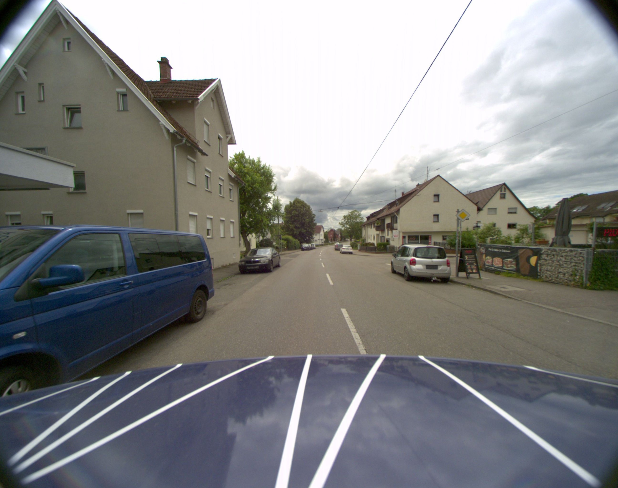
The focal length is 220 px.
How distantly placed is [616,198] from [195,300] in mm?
76270

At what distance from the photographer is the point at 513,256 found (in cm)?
923

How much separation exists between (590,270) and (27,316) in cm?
1201

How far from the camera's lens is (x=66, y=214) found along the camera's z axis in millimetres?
10214

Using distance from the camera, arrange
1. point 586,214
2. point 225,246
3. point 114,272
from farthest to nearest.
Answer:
point 586,214 → point 225,246 → point 114,272

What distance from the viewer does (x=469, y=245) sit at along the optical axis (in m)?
23.7

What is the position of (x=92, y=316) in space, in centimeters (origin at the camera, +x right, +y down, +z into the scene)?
(-241, 77, 240)

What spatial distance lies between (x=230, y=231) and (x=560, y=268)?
17.9 meters

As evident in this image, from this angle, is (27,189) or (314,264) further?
(314,264)

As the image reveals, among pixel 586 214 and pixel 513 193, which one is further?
pixel 586 214

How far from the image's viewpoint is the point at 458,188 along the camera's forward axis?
96.9 feet

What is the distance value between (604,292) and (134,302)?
38.6 ft

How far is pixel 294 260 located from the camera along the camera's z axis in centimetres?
2155

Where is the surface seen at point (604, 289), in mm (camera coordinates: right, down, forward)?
(8944, 1300, 6596)

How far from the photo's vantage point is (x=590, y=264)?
21.9ft

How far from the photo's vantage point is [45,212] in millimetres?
10213

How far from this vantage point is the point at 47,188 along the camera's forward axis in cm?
443

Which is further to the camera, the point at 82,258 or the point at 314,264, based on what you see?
the point at 314,264

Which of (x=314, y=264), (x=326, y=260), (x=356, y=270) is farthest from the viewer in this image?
(x=326, y=260)

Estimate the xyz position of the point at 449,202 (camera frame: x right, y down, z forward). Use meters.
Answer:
(18.97, -5.94, 29.63)

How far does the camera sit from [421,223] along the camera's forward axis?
99.1ft

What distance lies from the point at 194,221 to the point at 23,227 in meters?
7.37

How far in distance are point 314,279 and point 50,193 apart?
851 centimetres
